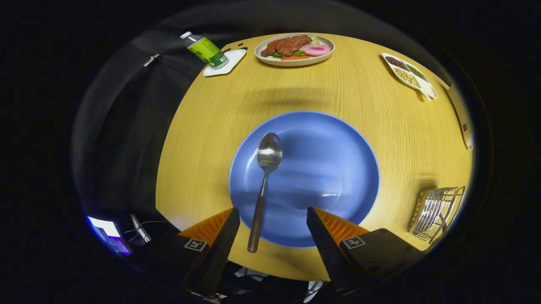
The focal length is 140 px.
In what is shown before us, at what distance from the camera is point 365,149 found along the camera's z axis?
157 mm

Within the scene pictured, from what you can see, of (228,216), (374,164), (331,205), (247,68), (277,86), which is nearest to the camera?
(228,216)

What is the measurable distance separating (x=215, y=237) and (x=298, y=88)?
27.6cm

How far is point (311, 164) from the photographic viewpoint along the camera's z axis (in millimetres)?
190

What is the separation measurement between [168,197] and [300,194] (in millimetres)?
348

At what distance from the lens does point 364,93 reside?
186 millimetres

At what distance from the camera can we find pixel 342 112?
195mm

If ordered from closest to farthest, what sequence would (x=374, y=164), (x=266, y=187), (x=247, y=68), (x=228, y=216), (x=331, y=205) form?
1. (x=228, y=216)
2. (x=374, y=164)
3. (x=331, y=205)
4. (x=266, y=187)
5. (x=247, y=68)

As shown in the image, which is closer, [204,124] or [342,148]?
[342,148]

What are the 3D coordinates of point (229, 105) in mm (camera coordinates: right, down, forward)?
(-95, -127, 267)

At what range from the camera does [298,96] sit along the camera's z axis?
0.22m

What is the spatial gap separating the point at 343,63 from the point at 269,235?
0.40 m

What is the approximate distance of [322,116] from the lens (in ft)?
0.59

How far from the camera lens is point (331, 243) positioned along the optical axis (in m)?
0.07

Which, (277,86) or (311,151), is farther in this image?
(277,86)

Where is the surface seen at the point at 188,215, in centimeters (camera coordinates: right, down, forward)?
(-19.8, 15.5, 24.9)

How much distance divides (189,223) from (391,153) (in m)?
0.44

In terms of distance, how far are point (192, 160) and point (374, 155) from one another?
331mm

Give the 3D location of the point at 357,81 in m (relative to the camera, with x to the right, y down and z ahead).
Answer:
(0.162, -0.170, 0.194)

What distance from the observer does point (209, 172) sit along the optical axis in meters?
0.25

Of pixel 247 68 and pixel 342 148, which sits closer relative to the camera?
pixel 342 148

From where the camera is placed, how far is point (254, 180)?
0.21 metres

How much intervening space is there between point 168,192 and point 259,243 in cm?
28.0
